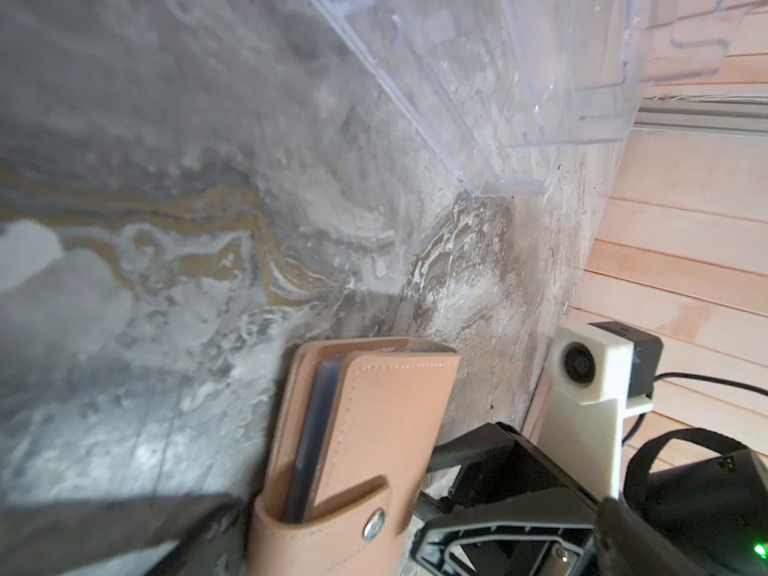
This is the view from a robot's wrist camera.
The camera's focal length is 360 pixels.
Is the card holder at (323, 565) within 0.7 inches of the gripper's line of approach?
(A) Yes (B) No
B
